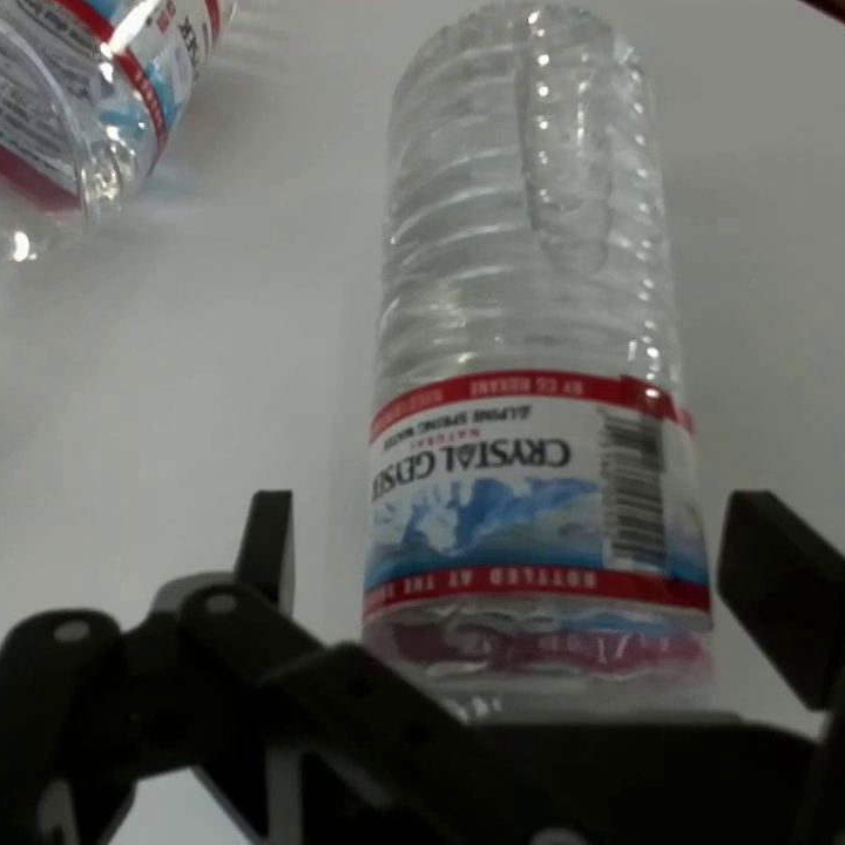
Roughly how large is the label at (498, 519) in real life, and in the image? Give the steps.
Actual size ~ 5.9 cm
Opposite edges: (372, 515), (700, 526)
Apparent size = sqrt((700 - 372)**2 + (526 - 515)**2) = 328 px
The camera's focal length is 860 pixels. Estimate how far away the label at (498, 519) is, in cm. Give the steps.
Distance from the camera = focal length * actual size / apparent size = 860 * 5.9 / 328 = 15.5 cm
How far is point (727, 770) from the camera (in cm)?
8.9
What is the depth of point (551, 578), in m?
0.14
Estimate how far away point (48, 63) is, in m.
0.18
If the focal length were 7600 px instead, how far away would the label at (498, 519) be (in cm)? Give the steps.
Distance from the camera = focal length * actual size / apparent size = 7600 * 5.9 / 328 = 136.7 cm
